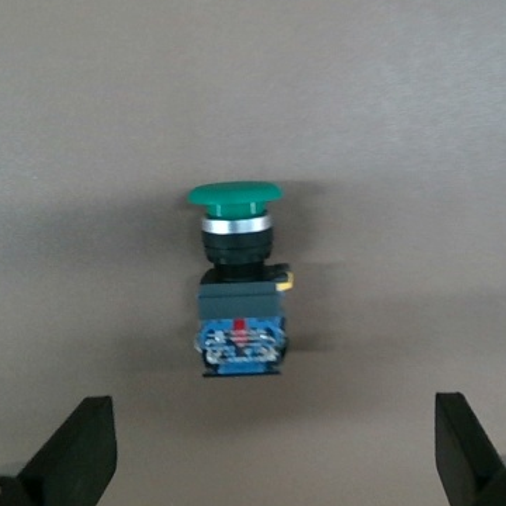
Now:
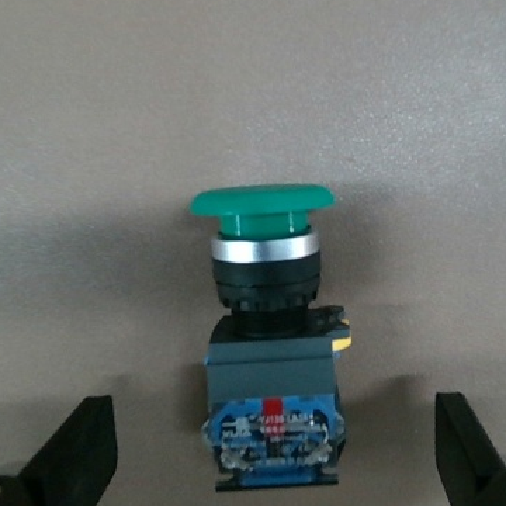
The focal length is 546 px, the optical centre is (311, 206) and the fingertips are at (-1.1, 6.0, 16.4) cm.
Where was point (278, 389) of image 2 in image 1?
[243, 313]
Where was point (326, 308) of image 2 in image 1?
[276, 265]
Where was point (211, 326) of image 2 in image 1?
[201, 274]
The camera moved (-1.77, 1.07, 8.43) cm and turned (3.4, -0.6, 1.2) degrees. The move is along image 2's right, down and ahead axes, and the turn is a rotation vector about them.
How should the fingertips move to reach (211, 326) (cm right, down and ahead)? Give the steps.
Same point in image 1: (201, 274)
Lens distortion: small
Without the rotation = (201, 274) rotated by (-3.4, 0.6, -1.2) degrees = (208, 309)
Shift in y = 309 - 326 = -17 px
Pixels from centre = 309 - 206 = 103 px
Depth = (focal length * move down - pixels from centre * move ahead) / shift = (546 * 1.07 - 103 * 8.43) / (-17) = (584.22 - 868.29) / (-17) = -284.07 / (-17) = 16.7 cm
Right of the camera = (x - centre x) * depth / focal length = (211 - 311) * 16.7 / 546 = -3.1 cm
Down from the camera = (y - centre y) * depth / focal length = (326 - 206) * 16.7 / 546 = 3.7 cm
From the fingertips = (right, down, depth) - fingertips = (-3.1, 3.7, 16.7) - (-1.1, 6.0, 16.4) = (-2.0, -2.3, 0.3) cm
Would the fingertips close on that exact spot? no
